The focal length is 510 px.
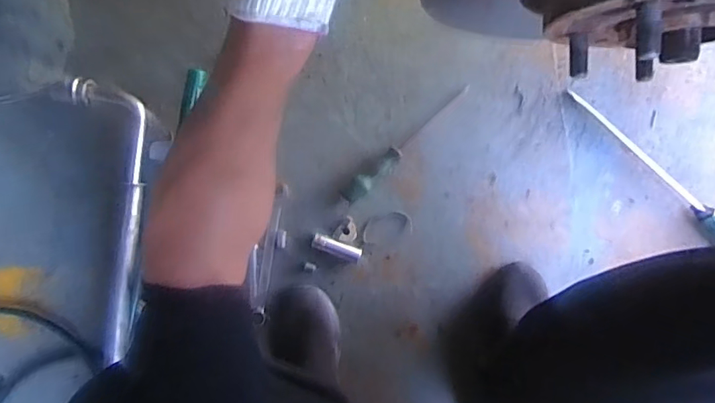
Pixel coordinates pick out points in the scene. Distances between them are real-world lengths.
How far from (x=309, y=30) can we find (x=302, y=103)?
52.4cm

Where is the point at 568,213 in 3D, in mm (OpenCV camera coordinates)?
(327, 18, 791)

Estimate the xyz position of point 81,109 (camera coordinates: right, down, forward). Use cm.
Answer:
(-43.1, -14.4, 79.5)

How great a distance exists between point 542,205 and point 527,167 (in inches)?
2.50

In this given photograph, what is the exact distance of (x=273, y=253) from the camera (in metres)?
0.819

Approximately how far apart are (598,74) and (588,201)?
0.192 m

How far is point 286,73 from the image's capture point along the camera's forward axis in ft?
0.955

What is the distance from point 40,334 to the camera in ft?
2.884

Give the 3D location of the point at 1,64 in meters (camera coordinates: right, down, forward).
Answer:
(-0.218, -0.084, 0.312)

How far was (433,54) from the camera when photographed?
77.4cm

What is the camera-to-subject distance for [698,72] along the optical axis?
755 mm

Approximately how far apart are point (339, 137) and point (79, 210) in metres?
0.456

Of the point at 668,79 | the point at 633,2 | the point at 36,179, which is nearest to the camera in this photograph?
the point at 633,2

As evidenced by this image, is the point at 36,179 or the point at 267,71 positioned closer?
the point at 267,71

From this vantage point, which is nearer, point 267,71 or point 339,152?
point 267,71

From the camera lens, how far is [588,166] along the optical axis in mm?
784

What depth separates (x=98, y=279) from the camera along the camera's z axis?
86.2 centimetres

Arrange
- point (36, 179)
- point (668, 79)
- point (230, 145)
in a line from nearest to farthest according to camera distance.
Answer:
point (230, 145) → point (668, 79) → point (36, 179)

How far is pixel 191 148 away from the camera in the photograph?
0.340 metres

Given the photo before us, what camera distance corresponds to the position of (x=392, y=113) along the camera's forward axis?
0.785 m

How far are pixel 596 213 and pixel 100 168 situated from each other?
79.1cm

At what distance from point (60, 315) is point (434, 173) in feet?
2.243
